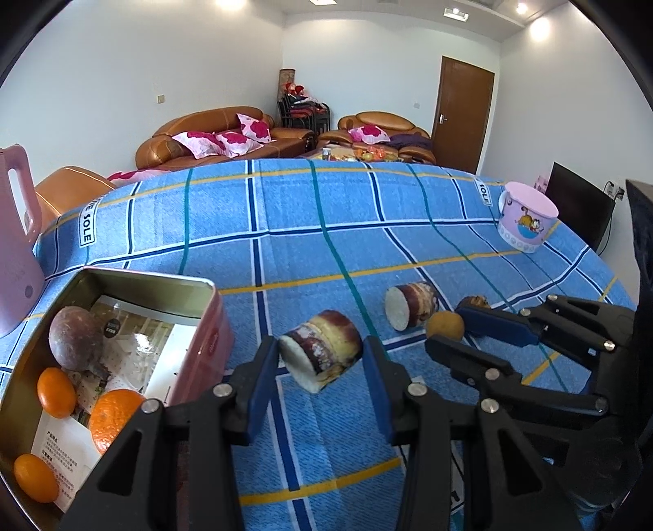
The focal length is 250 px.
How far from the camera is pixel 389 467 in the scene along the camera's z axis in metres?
0.104

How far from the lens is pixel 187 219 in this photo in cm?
24.9

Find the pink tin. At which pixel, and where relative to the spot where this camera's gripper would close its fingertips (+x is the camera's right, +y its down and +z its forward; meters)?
(208,339), offset (-0.060, -0.003, -0.008)

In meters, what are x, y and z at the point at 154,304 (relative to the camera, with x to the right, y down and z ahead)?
(-0.134, 0.020, 0.171)

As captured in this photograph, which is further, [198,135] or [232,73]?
[232,73]

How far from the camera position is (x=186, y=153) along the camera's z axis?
1775 millimetres

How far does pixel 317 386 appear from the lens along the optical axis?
108mm

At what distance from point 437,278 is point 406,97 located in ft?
13.532

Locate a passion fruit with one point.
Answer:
(75, 339)

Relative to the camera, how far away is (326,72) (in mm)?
3020

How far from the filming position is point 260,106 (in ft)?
10.057

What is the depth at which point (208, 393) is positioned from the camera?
7.4cm

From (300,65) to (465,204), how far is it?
441.9 centimetres

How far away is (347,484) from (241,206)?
0.273 metres

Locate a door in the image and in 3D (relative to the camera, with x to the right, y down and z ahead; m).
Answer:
(461, 114), at (2.245, -2.602, 2.817)

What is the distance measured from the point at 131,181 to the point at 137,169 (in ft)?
3.928

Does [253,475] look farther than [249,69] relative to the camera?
No

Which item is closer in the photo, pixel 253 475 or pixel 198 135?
pixel 253 475

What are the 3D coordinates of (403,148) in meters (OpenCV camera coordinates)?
(1.077, -1.686, 2.755)

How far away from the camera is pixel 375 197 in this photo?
302 mm
